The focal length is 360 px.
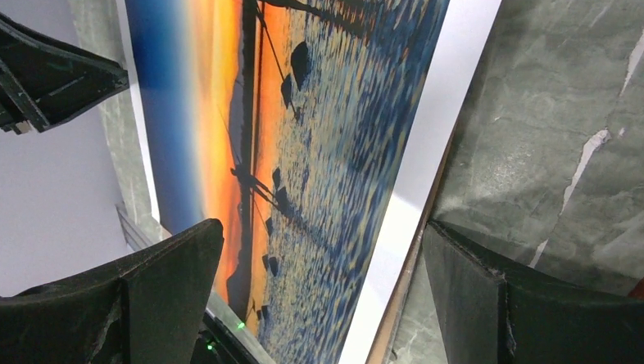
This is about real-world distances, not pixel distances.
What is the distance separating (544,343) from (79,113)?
1.175 ft

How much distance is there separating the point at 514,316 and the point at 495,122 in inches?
2.68

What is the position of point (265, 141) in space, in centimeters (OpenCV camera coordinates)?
(-3.3, -2.4, 20.9)

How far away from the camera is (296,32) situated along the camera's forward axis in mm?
162

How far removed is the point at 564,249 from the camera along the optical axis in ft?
0.374

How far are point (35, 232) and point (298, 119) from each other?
0.505 metres

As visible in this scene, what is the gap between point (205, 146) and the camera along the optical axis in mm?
268

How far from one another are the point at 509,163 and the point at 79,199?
22.69 inches

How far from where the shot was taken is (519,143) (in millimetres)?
113

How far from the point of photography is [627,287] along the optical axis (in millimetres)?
105

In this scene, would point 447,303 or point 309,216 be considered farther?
point 309,216

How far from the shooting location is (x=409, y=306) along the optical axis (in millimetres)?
174

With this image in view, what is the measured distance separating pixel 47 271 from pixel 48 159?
0.179 m

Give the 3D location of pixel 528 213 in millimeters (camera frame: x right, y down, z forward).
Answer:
(71, 11, 119)

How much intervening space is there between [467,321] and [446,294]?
0.019 m

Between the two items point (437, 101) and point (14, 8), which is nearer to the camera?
point (437, 101)

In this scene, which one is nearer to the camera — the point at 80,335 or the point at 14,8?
the point at 80,335

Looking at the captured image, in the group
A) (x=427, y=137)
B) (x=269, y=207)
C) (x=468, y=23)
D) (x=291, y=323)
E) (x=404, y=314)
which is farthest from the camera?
(x=291, y=323)

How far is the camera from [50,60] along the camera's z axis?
278 mm

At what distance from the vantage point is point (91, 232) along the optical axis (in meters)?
0.555

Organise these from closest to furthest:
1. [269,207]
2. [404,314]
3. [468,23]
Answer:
1. [468,23]
2. [404,314]
3. [269,207]

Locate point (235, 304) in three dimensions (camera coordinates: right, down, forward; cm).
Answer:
(-8.0, 11.4, 33.3)

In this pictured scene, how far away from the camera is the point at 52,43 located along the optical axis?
0.286m
